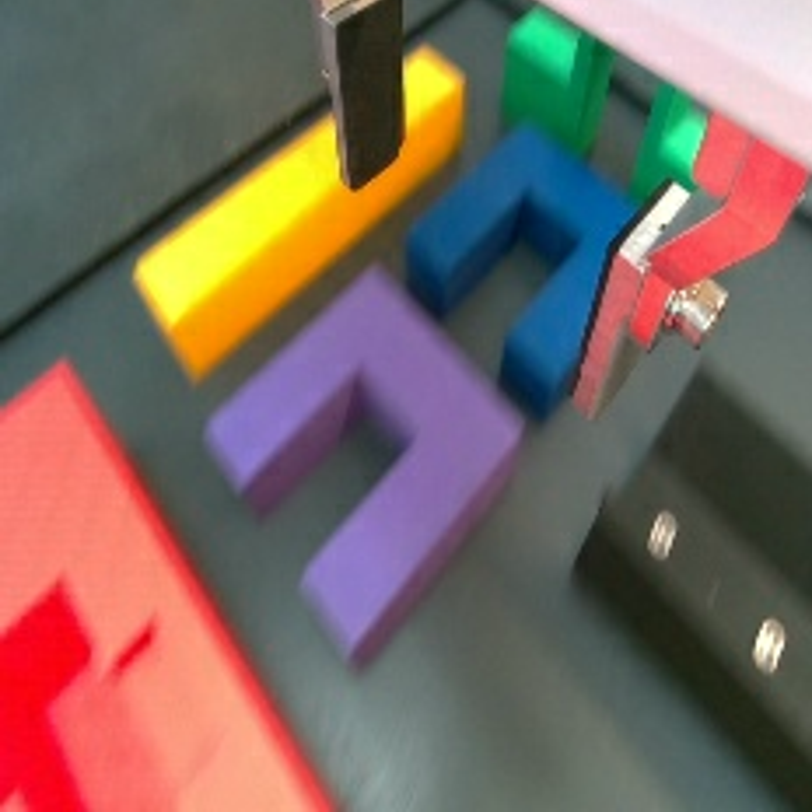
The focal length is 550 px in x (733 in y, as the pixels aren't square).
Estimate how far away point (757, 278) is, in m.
0.318
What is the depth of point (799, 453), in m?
0.228
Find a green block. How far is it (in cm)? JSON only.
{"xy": [554, 71], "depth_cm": 32.7}
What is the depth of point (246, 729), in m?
0.167
